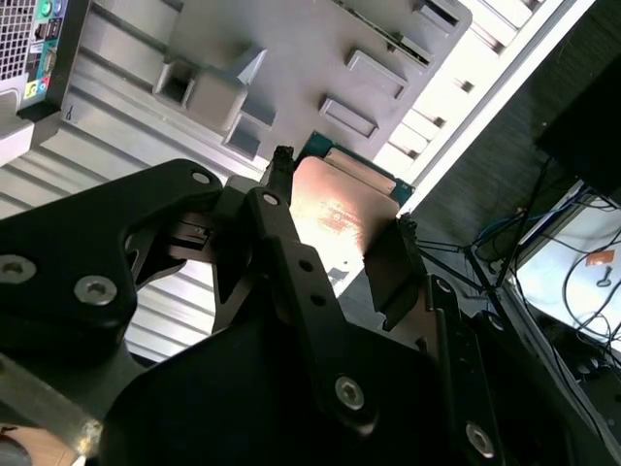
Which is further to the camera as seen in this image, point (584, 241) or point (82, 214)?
point (584, 241)

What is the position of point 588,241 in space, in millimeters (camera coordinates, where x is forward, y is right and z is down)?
(1290, 948, 34)

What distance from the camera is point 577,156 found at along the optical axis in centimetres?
107.9

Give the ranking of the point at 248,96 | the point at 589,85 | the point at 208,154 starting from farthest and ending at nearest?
the point at 589,85
the point at 208,154
the point at 248,96

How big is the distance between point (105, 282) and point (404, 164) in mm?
372

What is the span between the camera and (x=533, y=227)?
3.848 feet

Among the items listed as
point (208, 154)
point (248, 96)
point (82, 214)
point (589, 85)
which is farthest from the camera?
point (589, 85)

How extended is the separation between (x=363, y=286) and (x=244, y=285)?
156.3 centimetres

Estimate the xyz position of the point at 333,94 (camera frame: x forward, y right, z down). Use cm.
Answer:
(35.8, 2.3, -12.7)

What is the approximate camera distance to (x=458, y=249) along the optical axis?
1367 mm

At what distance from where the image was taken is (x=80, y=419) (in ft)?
0.186

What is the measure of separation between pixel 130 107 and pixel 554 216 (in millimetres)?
1175

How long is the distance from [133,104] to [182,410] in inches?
15.13

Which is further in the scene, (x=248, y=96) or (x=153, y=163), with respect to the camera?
(x=153, y=163)

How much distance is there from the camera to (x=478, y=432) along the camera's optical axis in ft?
0.223

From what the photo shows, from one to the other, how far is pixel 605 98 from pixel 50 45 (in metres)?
1.326

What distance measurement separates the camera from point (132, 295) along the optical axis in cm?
6.6

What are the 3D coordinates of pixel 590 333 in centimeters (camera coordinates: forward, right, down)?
(153.9, 113.9, 41.4)

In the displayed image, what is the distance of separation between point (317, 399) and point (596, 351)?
2069 millimetres

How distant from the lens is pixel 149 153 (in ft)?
1.319

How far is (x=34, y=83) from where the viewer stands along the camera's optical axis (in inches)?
12.78

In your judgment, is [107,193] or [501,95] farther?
[501,95]

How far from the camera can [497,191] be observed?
4.464ft
